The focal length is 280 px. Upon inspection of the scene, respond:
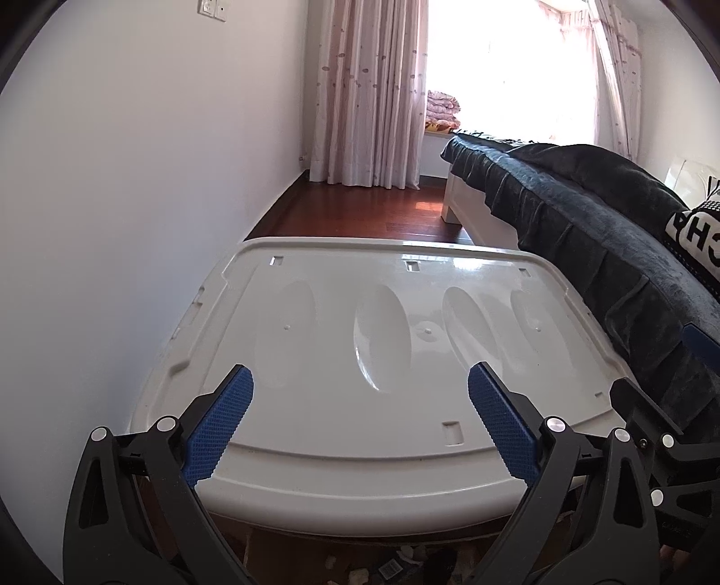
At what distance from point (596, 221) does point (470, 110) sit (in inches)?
76.45

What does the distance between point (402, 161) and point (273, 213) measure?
1023 millimetres

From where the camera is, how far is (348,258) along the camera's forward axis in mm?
461

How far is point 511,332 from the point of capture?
0.338 m

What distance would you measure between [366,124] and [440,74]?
77.5 centimetres

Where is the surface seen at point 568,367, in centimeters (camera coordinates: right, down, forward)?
(27.5, 10.0, 28.5)

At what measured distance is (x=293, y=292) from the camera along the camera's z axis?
0.381 m

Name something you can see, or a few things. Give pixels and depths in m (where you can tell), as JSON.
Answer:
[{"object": "red-brown wooden floor", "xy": [369, 212], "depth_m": 1.563}, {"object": "plain white wall", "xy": [135, 180]}]

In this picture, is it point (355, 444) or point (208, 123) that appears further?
point (208, 123)

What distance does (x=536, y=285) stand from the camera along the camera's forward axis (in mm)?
427

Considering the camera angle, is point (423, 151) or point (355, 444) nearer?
point (355, 444)

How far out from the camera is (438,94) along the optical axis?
1641 mm

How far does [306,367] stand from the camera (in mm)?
284

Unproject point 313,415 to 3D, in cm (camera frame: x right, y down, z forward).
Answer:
(-4.6, 11.6, 24.0)

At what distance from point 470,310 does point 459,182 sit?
1082mm

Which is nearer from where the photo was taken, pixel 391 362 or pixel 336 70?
pixel 391 362

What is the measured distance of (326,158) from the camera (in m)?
1.822

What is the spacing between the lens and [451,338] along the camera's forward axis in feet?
1.082
